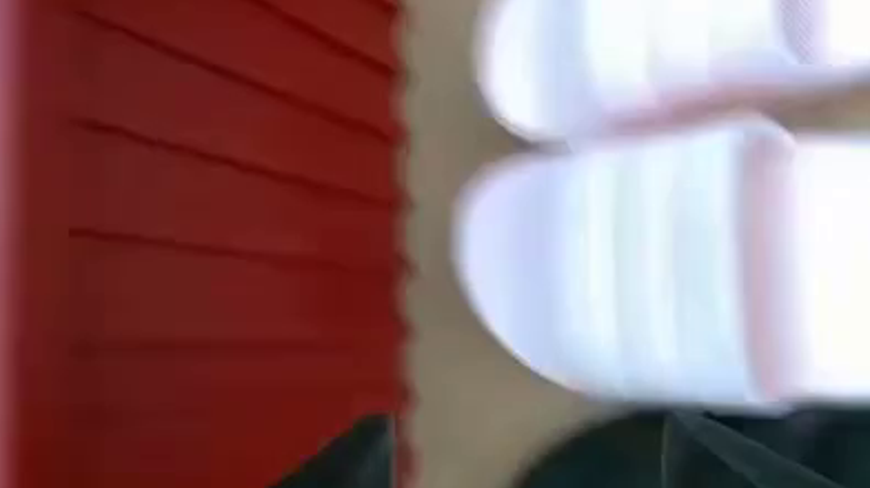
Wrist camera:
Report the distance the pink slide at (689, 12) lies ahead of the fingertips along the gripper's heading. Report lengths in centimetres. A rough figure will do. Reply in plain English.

The along-axis distance from the fingertips to the pink slide at (689, 12) works out to 15 cm.

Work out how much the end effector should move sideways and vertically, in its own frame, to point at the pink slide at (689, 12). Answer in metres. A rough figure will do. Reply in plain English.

The in-plane displacement from the gripper axis to the pink slide at (689, 12) amounts to 0.06 m right and 0.07 m up.

